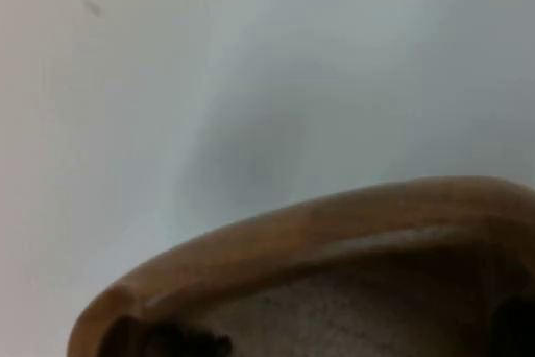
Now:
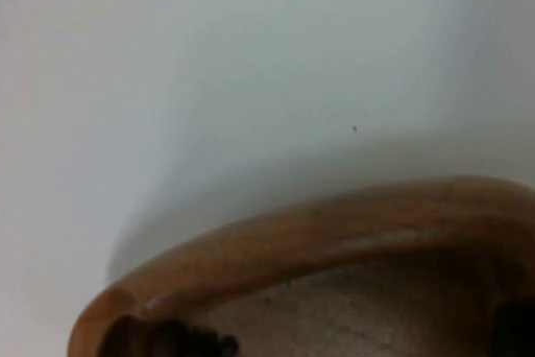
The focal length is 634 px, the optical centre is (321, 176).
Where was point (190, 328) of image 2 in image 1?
moved
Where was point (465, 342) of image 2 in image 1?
moved
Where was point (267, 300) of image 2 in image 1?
moved
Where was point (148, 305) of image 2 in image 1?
moved
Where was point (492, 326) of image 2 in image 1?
on the gripper
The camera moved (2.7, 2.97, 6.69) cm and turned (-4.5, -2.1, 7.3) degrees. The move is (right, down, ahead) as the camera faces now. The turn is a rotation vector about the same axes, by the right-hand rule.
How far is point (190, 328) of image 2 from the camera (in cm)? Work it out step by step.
Same point in image 1: it moved, so can't triangulate
Estimated depth ≈ 12.1 cm
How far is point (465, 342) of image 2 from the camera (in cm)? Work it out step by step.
Same point in image 1: it moved, so can't triangulate
Estimated depth ≈ 11.8 cm
